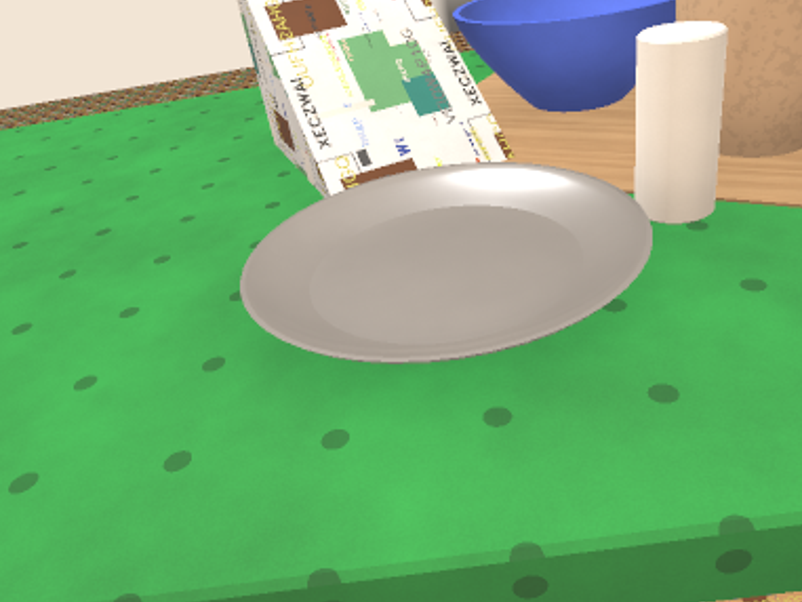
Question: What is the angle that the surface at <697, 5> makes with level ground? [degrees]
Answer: 88

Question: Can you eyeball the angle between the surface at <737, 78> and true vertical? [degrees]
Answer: 8

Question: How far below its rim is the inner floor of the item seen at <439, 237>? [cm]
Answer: 1.2

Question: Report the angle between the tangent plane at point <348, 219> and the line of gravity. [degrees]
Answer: 67

